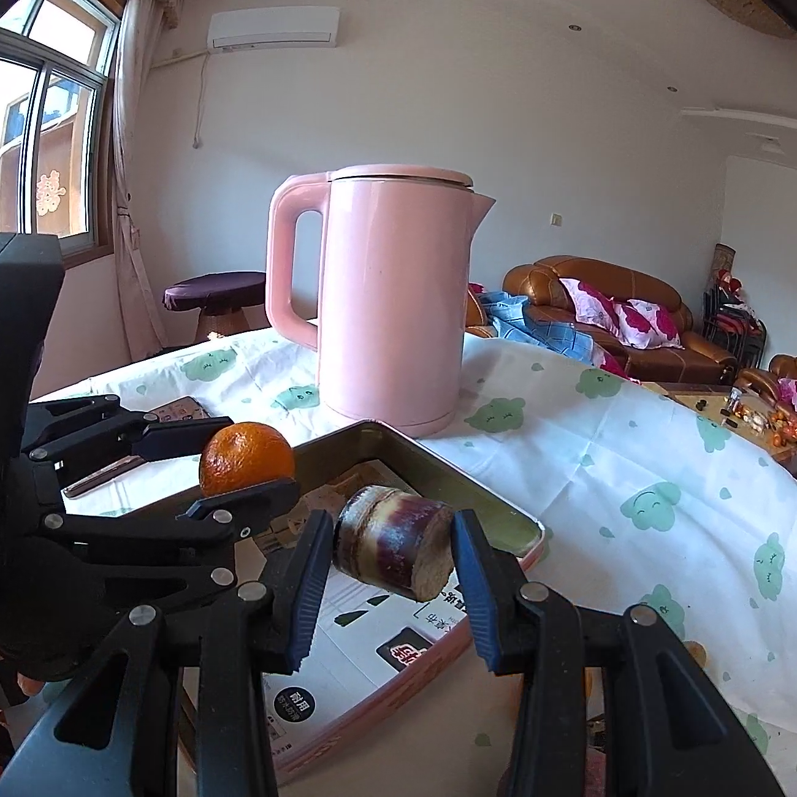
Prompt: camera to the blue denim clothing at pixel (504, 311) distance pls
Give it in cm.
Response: It's 127.4 cm away.

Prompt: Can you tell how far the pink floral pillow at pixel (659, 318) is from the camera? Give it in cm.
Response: I'd estimate 223.7 cm.

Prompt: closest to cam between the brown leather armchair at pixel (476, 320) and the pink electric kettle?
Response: Should be the pink electric kettle.

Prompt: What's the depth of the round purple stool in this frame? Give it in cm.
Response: Depth: 168.1 cm.

